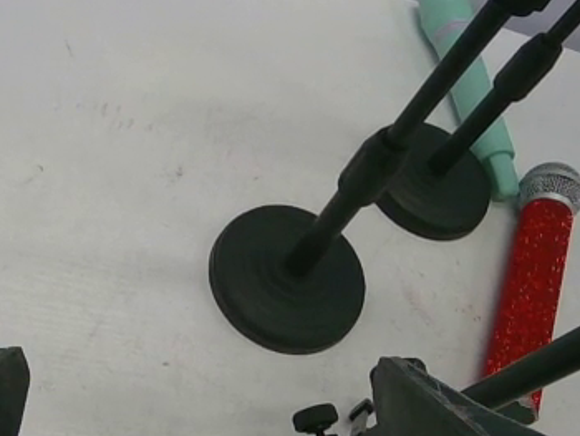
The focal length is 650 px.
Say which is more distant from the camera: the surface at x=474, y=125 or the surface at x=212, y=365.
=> The surface at x=474, y=125, by depth.
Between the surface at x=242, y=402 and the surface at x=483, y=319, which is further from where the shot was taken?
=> The surface at x=483, y=319 lies farther out.
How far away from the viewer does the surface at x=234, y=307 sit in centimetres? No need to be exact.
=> The depth is 41 cm.
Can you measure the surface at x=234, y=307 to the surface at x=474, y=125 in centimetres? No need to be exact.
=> Roughly 22 cm in a straight line.
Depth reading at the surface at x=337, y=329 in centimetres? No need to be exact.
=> That's 43 cm.
